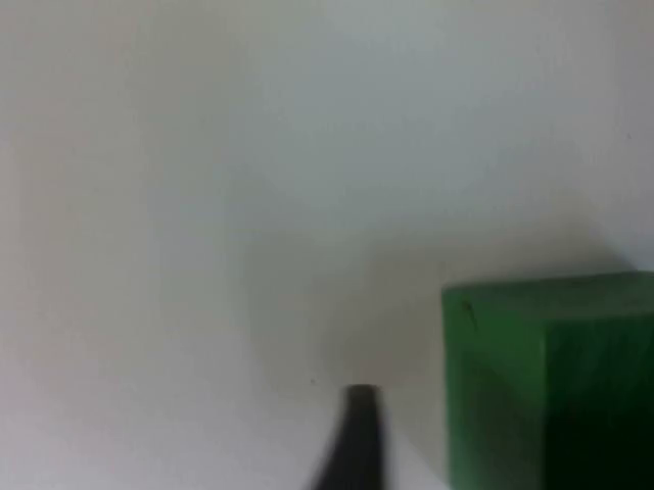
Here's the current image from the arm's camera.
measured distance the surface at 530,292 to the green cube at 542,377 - 3cm
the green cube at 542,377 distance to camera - 10cm
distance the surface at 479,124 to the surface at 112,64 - 8cm
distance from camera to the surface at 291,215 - 14cm
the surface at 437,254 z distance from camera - 14cm
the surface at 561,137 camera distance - 15cm
